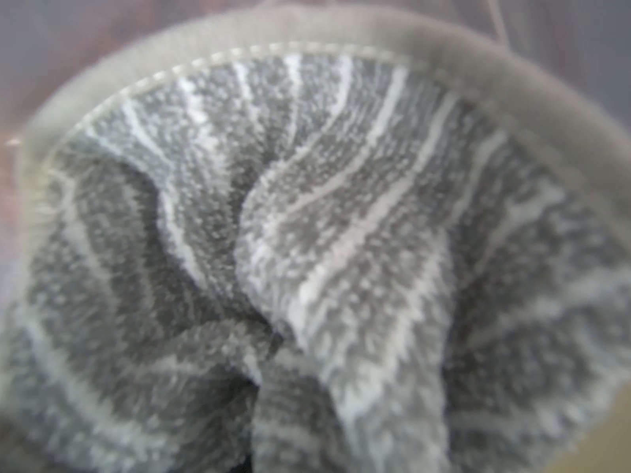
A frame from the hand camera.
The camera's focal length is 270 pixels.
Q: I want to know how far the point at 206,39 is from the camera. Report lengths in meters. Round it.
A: 0.05 meters
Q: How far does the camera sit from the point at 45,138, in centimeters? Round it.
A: 5 centimeters
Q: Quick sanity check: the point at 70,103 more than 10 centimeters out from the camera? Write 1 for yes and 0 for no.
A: 0
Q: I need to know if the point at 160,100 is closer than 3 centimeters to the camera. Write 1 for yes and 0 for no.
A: 0
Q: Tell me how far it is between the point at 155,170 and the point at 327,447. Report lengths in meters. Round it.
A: 0.07 meters
